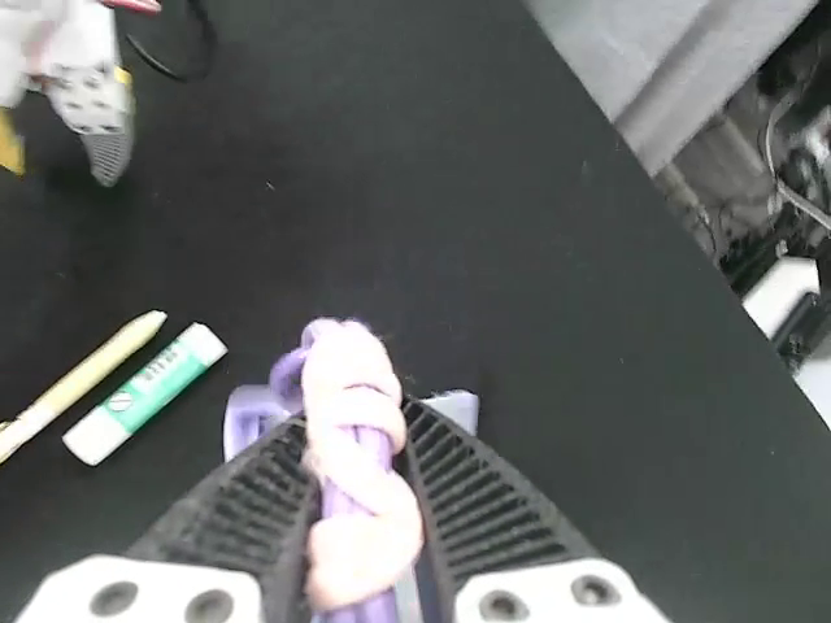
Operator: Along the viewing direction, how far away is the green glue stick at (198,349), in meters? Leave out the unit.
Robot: 0.299
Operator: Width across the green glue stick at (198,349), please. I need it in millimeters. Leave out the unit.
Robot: 20
